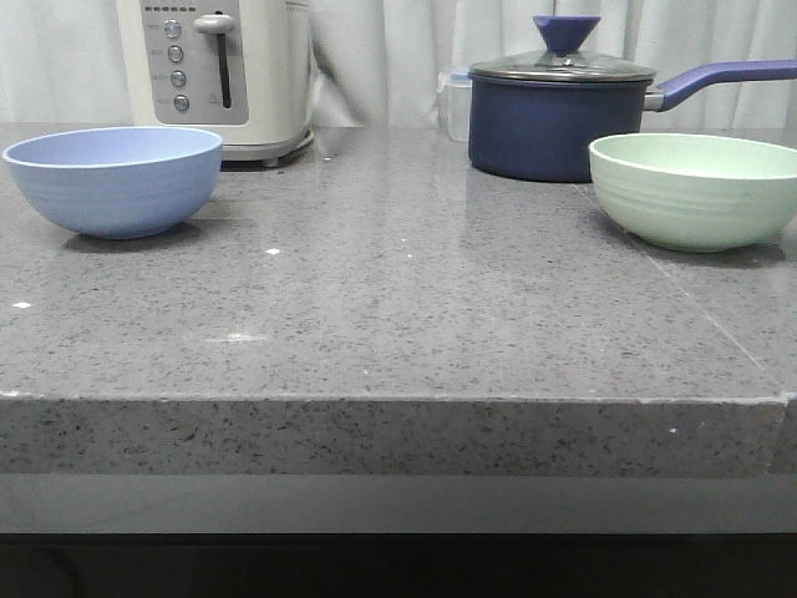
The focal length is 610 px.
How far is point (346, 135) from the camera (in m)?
0.883
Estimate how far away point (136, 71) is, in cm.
55.0
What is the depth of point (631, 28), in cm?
81.6
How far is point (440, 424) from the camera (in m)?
0.248
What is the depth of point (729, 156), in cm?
43.6
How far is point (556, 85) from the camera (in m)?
0.513
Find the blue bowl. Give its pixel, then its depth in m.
(97, 182), 0.356 m
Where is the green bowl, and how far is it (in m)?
(696, 193), 0.341 m
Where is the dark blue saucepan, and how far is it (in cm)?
(539, 117), 52.5 cm
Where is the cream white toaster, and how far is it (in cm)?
(238, 71), 54.4 cm
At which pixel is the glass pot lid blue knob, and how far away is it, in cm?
(565, 35), 55.3 cm
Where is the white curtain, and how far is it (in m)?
(374, 62), 0.838 m
